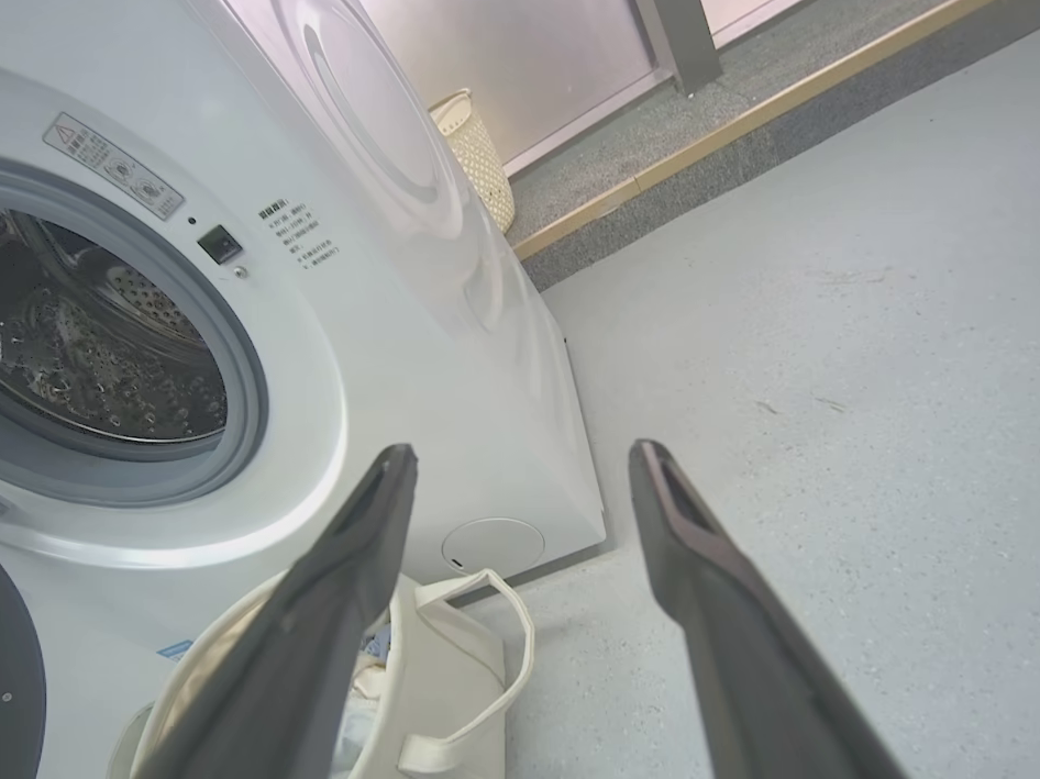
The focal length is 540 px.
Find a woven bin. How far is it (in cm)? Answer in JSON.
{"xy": [479, 153], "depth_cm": 97.0}
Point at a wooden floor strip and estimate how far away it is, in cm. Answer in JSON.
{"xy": [756, 110], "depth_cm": 88.8}
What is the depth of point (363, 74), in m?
0.493
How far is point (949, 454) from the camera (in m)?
0.486
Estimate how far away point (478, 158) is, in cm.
97.2
